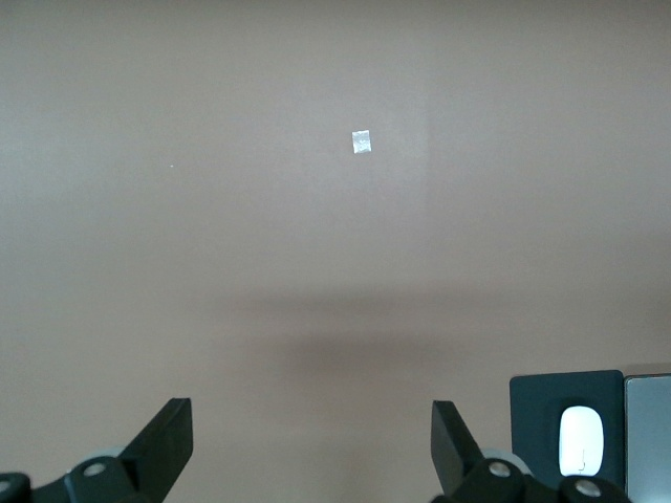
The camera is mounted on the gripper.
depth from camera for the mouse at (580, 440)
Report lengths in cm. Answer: About 57.8cm.
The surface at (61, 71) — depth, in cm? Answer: About 58.1cm.
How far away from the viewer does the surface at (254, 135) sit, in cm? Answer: About 57.5cm.
